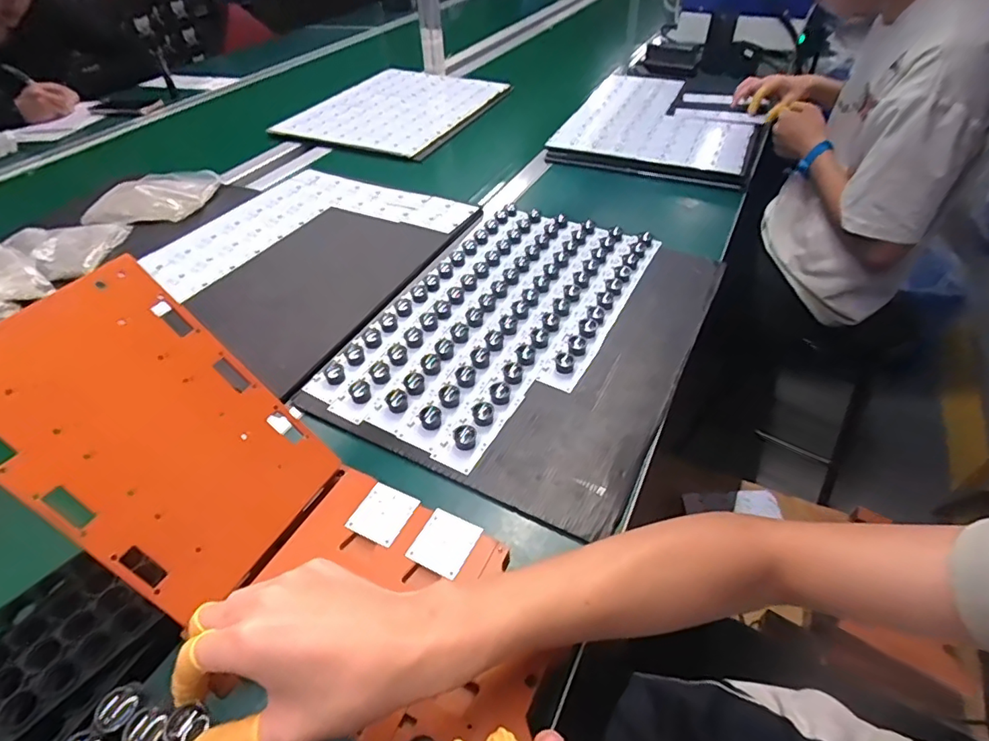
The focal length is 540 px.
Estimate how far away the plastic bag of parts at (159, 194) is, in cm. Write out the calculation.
Opposite edges: (81, 223), (220, 181)
Physical size ≈ 24.8 cm
Size in the image = √((220 - 81)² + (223 - 181)²) = 145 px
Depth = focal length × physical size / size in the image = 540 × 24.8 / 145 = 92.4 cm
